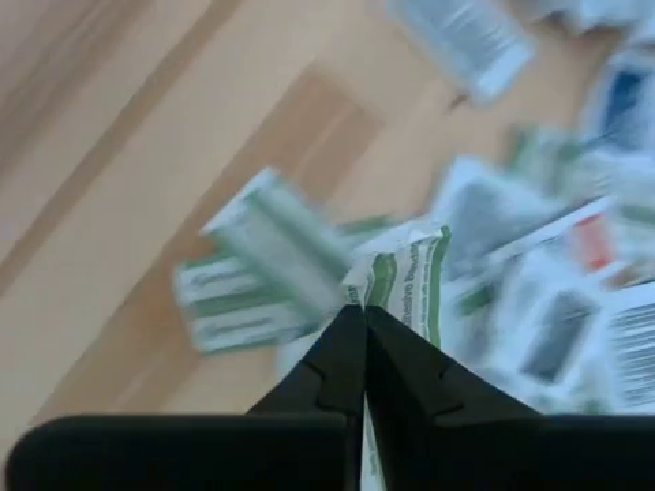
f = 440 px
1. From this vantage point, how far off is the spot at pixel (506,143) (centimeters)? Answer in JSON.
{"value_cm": 17.9}
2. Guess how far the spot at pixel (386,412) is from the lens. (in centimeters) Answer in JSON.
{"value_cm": 8.1}
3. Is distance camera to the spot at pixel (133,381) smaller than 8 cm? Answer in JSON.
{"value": false}
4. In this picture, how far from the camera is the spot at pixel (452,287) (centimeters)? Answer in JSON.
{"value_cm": 16.7}
